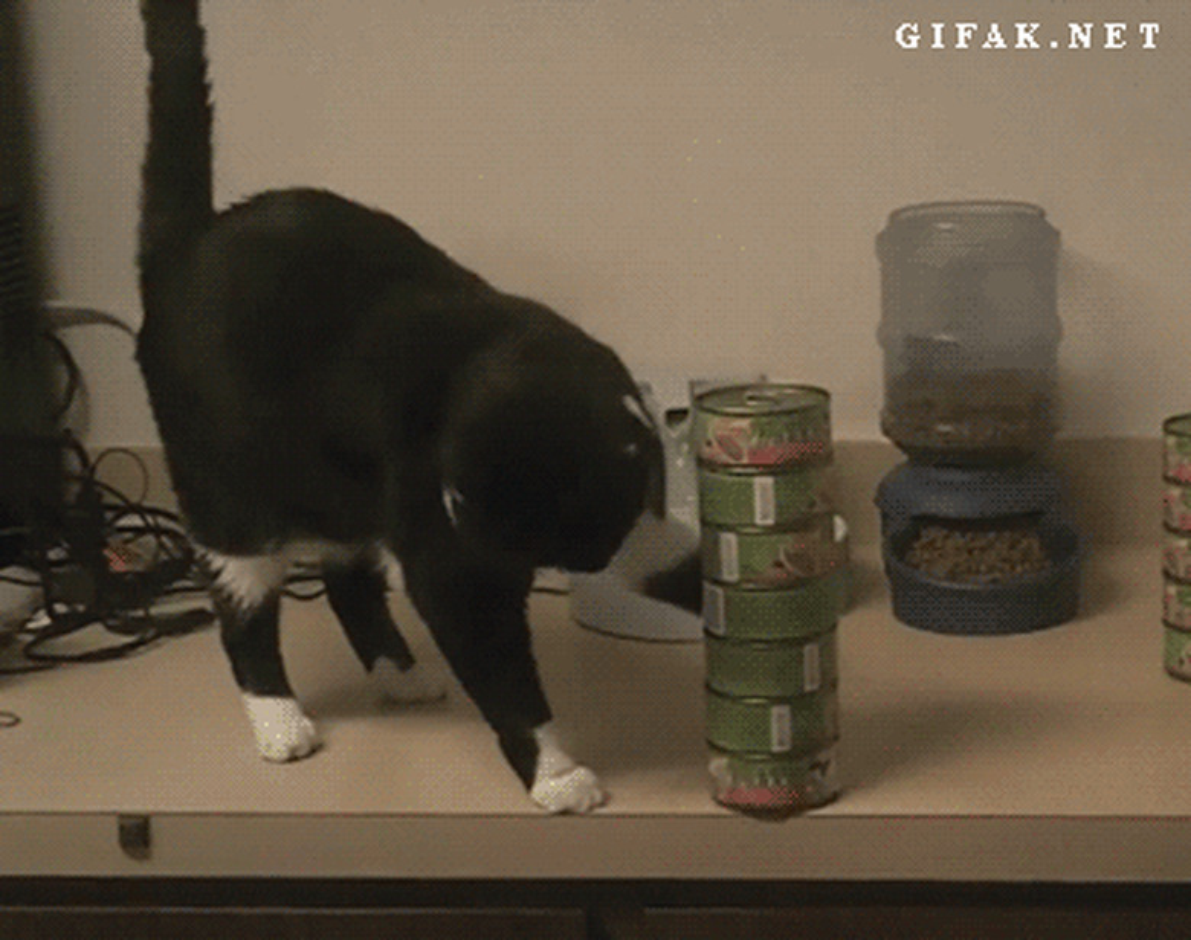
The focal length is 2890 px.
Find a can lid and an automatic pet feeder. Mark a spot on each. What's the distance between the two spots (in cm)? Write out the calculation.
Can lid: pixel (762, 400), depth ≈ 169.3 cm
Automatic pet feeder: pixel (971, 421), depth ≈ 210.7 cm
Difference in the image plane ≈ 17.6 cm
Depth difference = 210.7 - 169.3 = 41.4 cm
Distance = √(difference in the image plane² + depth difference²) = √(17.6² + 41.4²) = 45.0 cm
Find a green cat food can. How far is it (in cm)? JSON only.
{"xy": [774, 551], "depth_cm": 167.5}
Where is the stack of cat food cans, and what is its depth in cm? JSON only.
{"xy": [768, 594], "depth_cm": 168.4}
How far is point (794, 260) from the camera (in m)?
2.225
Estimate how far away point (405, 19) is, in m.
2.206
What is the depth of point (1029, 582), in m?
2.037
